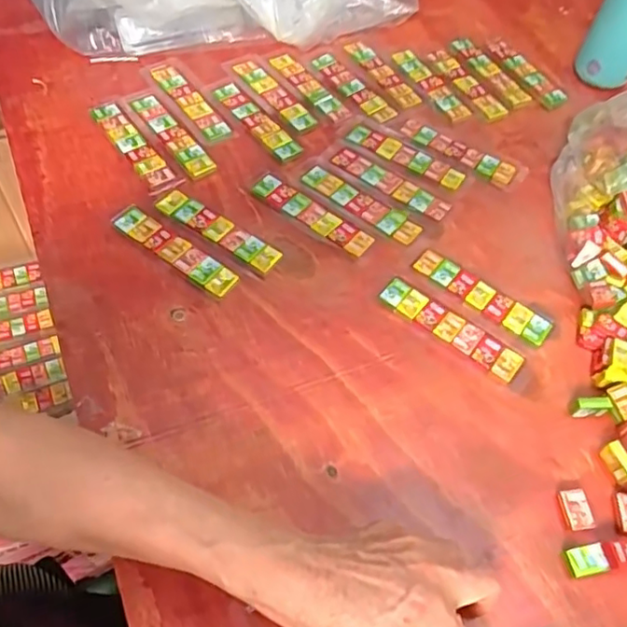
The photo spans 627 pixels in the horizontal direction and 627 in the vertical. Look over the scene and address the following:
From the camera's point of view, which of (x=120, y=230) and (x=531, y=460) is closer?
(x=531, y=460)

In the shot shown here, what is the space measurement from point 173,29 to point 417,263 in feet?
1.255

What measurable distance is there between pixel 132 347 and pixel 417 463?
22.2cm

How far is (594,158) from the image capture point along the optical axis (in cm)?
53.5

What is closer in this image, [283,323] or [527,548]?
[527,548]

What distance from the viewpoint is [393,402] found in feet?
1.416

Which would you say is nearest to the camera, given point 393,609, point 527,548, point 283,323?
point 393,609

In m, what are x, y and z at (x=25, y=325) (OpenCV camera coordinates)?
(-0.377, 0.015, 0.765)

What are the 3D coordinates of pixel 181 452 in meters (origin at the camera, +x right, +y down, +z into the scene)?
(-0.090, 0.094, 0.399)

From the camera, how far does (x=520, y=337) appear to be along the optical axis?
46.5cm

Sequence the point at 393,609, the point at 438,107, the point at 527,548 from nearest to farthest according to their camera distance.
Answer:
1. the point at 393,609
2. the point at 527,548
3. the point at 438,107

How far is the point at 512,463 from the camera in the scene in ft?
1.360

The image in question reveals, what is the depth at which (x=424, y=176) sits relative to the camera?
21.94 inches

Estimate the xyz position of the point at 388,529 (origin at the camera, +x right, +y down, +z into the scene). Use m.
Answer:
(0.043, 0.124, 0.339)

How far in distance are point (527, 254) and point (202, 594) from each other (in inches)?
14.62

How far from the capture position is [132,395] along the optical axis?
0.416m

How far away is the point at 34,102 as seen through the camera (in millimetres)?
594

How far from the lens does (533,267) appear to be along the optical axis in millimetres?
509

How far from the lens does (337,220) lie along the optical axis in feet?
1.686

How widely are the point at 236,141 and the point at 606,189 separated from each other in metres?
0.340

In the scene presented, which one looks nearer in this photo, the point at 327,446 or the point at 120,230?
the point at 327,446

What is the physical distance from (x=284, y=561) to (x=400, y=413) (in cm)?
15.4

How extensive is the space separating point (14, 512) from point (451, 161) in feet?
1.525
